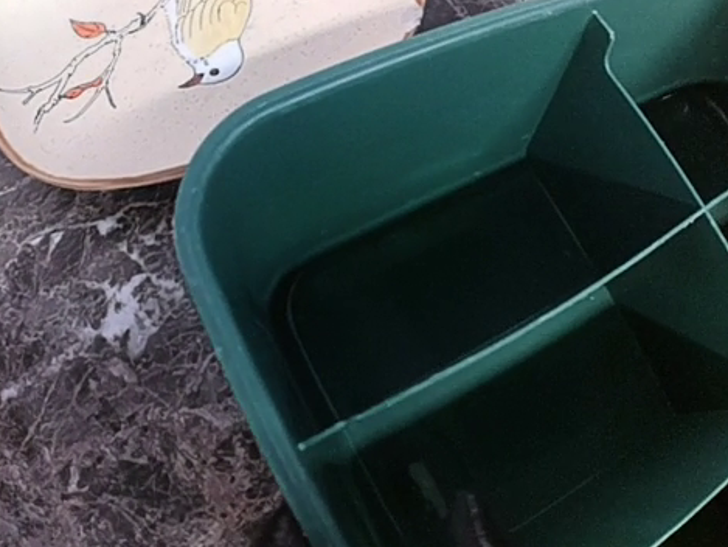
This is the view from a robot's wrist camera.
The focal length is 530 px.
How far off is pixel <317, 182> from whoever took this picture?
5.7 in
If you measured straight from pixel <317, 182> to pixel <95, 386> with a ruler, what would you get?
4.1 in
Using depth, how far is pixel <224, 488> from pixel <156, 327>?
2.3 in
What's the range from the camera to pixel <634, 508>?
4.8 in
